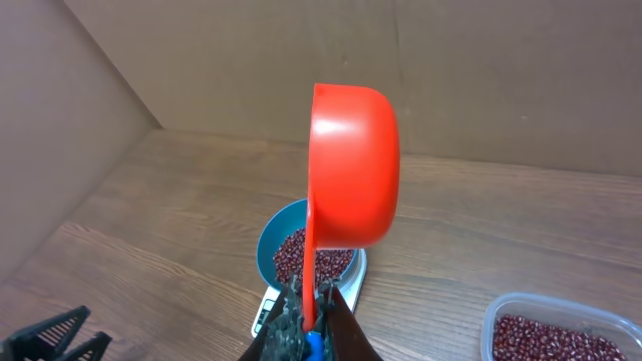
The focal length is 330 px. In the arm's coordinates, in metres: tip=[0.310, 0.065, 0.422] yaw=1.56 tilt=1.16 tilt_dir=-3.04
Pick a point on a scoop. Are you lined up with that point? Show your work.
Scoop: pixel (353, 164)
Where the gripper would land, going straight down: below the picture
Gap right in the picture ~ 0.018 m
Gap up in the picture ~ 0.024 m
Picture right, in the arm's axes = (cos(yaw), sin(yaw)) = (cos(1.56), sin(1.56)) = (0.011, 1.000)
Picture up, in the arm's axes = (-sin(yaw), cos(yaw)) = (-1.000, 0.011)
Move = gap right * picture right + gap up * picture up = 0.018 * (0.011, 1.000) + 0.024 * (-1.000, 0.011) = (-0.024, 0.018) m
Goal = tip + move = (0.310, 0.065) + (-0.024, 0.018) = (0.286, 0.083) m
Length of the move = sqrt((-0.024)**2 + 0.018**2) = 0.030 m
Lined up (within 0.02 m)? 0.030 >= 0.02, so no
